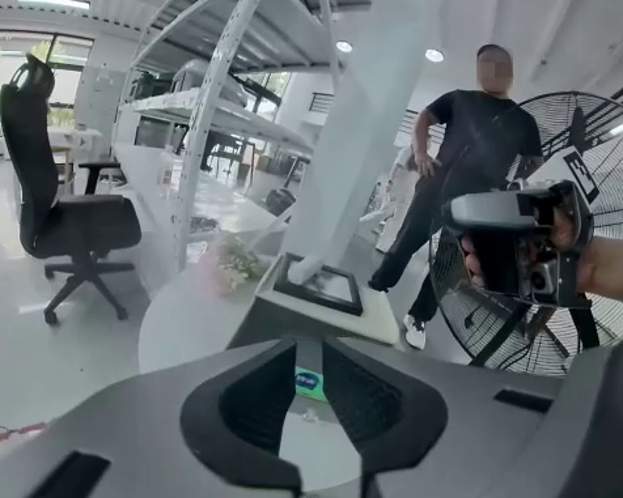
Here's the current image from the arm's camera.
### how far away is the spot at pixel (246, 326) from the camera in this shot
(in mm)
Somewhere near 290 mm.

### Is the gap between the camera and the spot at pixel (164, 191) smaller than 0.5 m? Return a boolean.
False

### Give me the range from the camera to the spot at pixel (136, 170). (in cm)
Maybe 94.3 cm.

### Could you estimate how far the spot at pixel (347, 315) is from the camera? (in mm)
About 317 mm from the camera.

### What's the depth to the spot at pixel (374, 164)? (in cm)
Close to 70.3 cm.

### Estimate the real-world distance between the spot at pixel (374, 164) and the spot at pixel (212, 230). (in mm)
Estimated: 663 mm.

